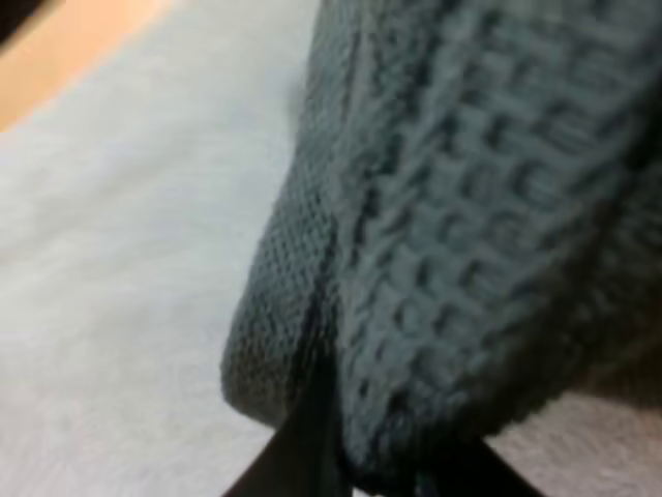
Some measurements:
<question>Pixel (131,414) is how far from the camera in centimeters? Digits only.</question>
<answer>34.1</answer>
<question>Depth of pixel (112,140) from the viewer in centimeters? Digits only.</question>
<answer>37.7</answer>
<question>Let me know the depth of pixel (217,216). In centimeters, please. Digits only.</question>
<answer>31.5</answer>
